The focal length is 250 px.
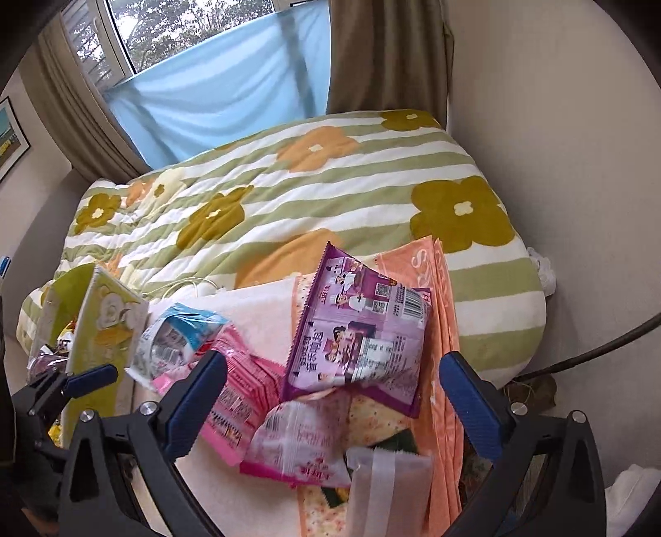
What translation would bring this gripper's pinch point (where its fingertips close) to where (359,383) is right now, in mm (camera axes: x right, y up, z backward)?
(21, -43, -57)

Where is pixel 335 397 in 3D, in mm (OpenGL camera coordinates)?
(4, -100, -204)

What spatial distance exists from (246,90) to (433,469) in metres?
1.50

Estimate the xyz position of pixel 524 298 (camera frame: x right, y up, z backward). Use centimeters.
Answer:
(38.2, -3.2, -39.0)

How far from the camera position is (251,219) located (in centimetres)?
66.5

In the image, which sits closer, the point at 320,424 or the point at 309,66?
the point at 320,424

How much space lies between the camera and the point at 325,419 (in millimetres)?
188

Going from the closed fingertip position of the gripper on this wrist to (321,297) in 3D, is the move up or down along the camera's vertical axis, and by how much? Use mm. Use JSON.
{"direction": "up", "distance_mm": 24}

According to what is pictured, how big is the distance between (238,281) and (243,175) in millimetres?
457

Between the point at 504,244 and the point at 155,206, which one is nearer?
the point at 504,244

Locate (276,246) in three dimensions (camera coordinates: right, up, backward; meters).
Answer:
(-0.129, 0.085, -0.591)

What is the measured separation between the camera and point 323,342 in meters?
0.20

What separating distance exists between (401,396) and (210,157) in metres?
1.15

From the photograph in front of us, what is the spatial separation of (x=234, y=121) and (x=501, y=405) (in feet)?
4.98

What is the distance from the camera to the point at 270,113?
1.12 meters

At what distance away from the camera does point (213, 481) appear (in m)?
0.19

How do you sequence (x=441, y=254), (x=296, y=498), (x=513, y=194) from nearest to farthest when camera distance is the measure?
(x=296, y=498), (x=441, y=254), (x=513, y=194)

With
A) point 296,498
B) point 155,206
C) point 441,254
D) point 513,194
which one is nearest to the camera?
point 296,498

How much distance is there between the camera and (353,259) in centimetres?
22.2

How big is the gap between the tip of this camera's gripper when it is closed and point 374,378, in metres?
0.07

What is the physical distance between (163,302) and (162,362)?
167 mm

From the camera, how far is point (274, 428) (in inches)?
7.18

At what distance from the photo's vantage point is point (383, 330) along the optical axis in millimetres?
190

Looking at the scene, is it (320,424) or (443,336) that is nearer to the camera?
(320,424)

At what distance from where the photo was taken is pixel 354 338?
7.61 inches

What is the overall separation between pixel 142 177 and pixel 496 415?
63.82 inches

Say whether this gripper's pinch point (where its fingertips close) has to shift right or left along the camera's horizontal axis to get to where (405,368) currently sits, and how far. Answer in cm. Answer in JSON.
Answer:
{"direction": "right", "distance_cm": 5.8}
